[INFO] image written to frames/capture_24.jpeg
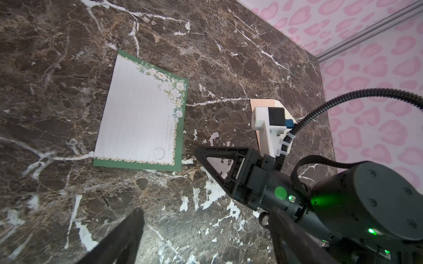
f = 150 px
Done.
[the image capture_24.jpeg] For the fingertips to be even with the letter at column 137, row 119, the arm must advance 0.161 metres.
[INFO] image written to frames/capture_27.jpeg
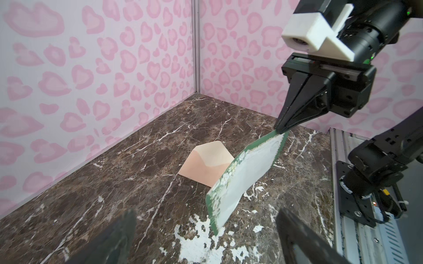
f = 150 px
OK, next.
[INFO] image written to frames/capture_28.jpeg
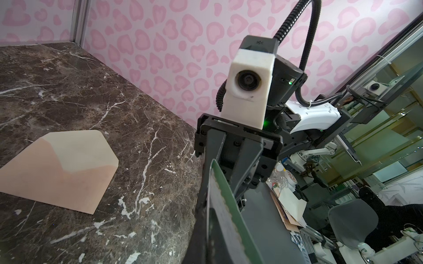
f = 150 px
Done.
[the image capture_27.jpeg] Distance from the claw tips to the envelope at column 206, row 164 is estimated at 0.409 metres.
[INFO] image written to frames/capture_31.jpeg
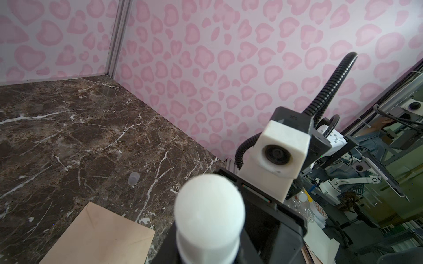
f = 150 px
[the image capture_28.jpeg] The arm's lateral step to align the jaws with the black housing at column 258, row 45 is 0.045 metres to the right.
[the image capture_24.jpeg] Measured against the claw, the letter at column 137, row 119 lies left.
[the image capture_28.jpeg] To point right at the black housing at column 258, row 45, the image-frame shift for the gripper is up.
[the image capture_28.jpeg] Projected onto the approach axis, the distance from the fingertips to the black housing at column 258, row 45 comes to 0.077 metres.
